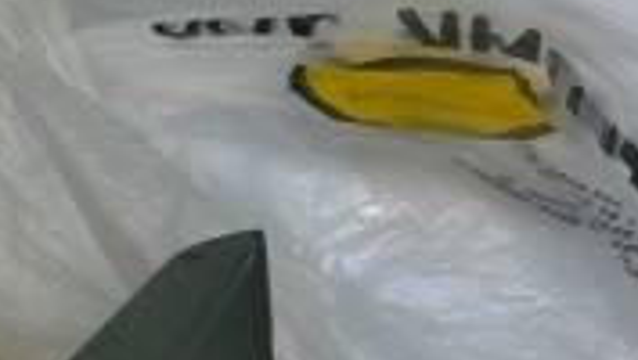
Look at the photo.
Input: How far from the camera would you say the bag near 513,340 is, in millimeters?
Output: around 197 millimeters
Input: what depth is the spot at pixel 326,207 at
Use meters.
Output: around 0.248 meters
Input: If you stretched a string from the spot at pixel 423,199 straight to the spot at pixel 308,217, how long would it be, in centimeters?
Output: around 3.6 centimeters
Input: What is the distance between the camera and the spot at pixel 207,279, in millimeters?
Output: around 91 millimeters
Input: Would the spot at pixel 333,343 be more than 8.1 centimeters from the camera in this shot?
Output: yep
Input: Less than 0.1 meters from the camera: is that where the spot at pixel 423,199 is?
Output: nope
